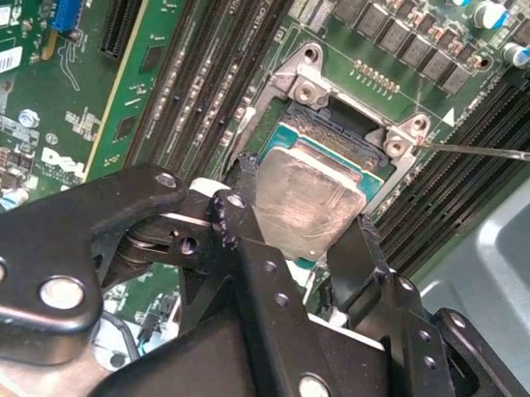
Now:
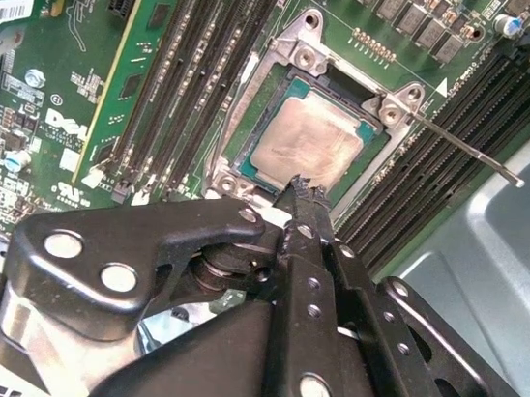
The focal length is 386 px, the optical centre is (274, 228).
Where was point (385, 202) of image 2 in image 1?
[391, 231]
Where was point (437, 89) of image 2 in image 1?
[444, 119]
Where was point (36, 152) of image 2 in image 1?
[33, 189]
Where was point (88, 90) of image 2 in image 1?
[83, 128]
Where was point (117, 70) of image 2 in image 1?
[110, 116]
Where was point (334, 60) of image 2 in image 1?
[335, 93]
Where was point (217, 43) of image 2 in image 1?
[213, 80]
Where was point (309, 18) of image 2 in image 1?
[308, 52]
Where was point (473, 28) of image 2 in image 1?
[480, 58]
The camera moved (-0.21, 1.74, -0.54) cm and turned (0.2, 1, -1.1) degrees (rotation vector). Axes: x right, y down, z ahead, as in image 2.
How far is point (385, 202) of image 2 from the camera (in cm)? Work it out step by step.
Same point in image 1: (391, 231)
Lens distortion: small
Without the rotation = (391, 231) rotated by (-0.2, -1, 1.1) degrees = (384, 234)
Disparity in y = 234 - 202 = 32 px
Pixels from centre = 234 - 228 = 6 px
Depth = (focal length × move down - pixels from centre × move ahead) / disparity = (386 × 1.74 - 6 × (-0.54)) / 32 = (671.64 - (-3.24)) / 32 = 674.88 / 32 = 21.1 cm
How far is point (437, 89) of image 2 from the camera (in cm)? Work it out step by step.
Same point in image 1: (444, 119)
Lens distortion: small
Without the rotation = (444, 119) rotated by (-0.2, -1, 1.1) degrees = (438, 124)
Disparity in y = 124 - 89 = 35 px
Pixels from centre = 124 - 228 = -104 px
Depth = (focal length × move down - pixels from centre × move ahead) / disparity = (386 × 1.74 - (-104) × (-0.54)) / 35 = (671.64 - 56.16) / 35 = 615.48 / 35 = 17.6 cm
